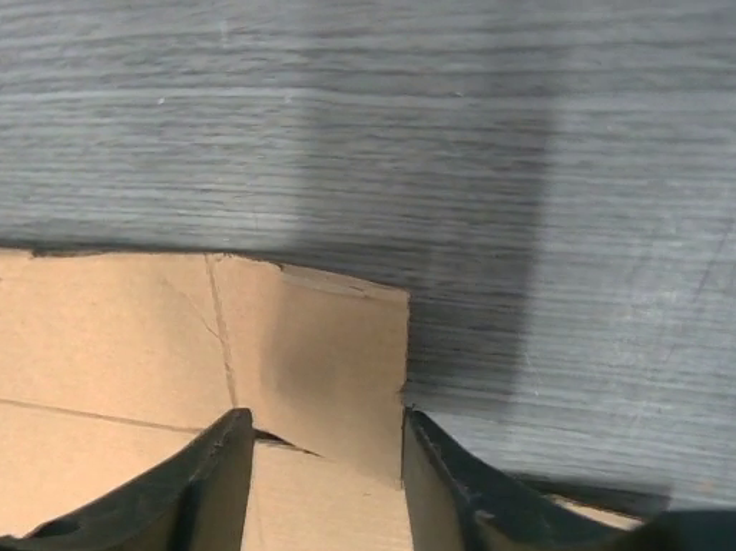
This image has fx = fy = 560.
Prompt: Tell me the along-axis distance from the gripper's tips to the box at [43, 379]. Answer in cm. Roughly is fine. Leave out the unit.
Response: 3

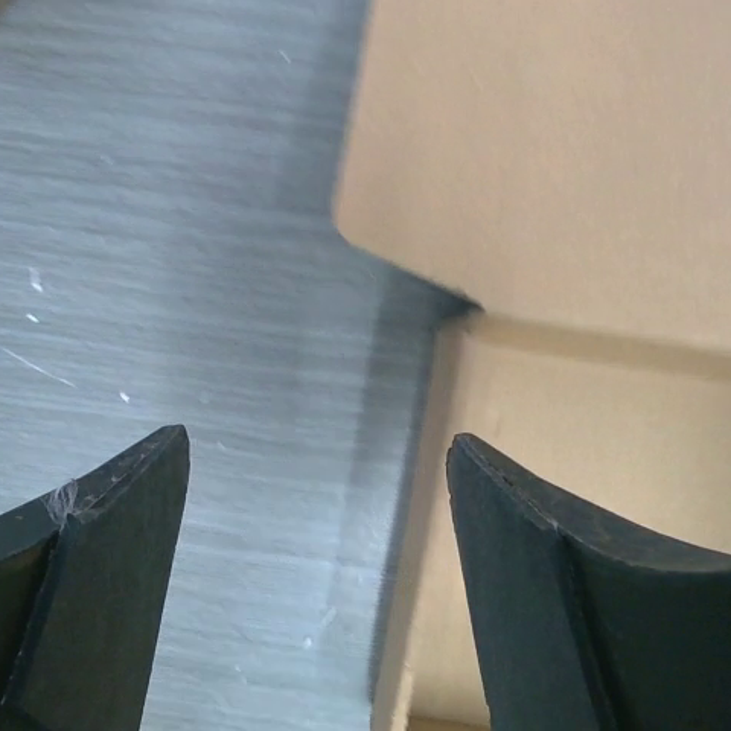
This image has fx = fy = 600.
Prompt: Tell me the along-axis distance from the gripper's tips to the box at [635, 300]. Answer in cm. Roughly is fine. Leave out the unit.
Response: 7

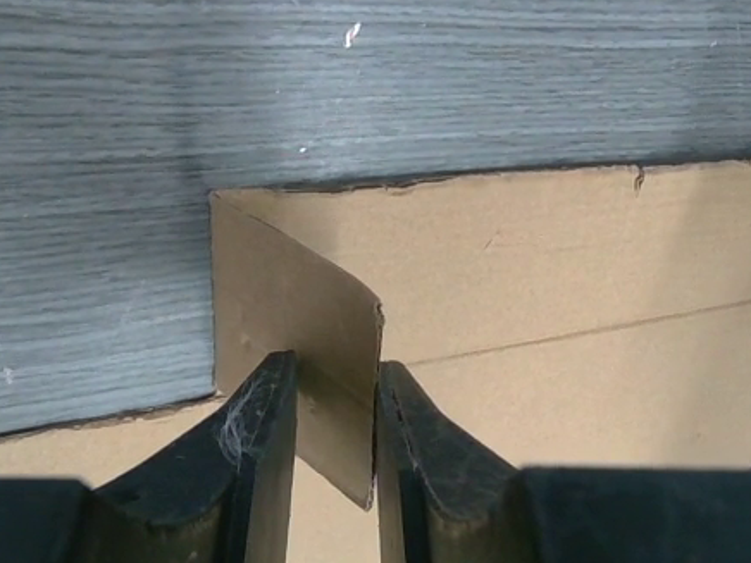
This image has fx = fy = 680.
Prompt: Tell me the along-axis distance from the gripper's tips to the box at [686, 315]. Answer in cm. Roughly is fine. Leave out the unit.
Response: 7

